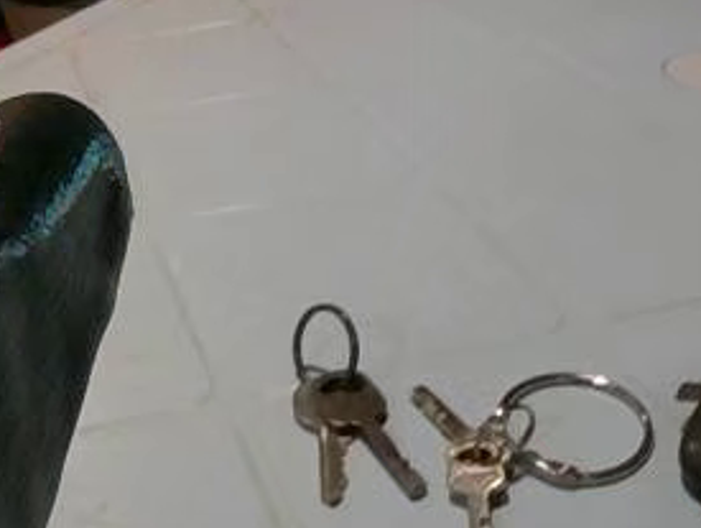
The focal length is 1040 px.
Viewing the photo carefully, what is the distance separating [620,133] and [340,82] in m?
0.152

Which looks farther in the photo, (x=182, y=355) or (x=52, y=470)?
(x=182, y=355)

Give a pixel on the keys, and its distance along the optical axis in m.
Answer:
(505,450), 0.293 m

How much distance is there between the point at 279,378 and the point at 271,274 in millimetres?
60

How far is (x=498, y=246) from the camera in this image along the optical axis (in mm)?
388

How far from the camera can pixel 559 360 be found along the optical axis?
1.072ft

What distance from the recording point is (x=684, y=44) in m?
0.543

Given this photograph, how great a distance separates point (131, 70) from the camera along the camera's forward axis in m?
0.576

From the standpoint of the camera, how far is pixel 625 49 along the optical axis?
0.542 m

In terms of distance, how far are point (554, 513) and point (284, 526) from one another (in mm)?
70

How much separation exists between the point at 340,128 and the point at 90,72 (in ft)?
0.562

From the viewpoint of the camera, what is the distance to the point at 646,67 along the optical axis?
519mm

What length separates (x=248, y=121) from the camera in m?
0.504

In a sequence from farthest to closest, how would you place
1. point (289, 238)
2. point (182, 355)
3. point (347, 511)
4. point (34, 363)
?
1. point (289, 238)
2. point (182, 355)
3. point (347, 511)
4. point (34, 363)

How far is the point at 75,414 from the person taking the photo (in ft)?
0.321

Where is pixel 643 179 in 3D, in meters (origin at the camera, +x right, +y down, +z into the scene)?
(0.120, -0.035, 0.421)

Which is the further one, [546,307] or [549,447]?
[546,307]

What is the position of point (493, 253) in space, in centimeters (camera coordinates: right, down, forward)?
(5.2, -0.5, 38.3)
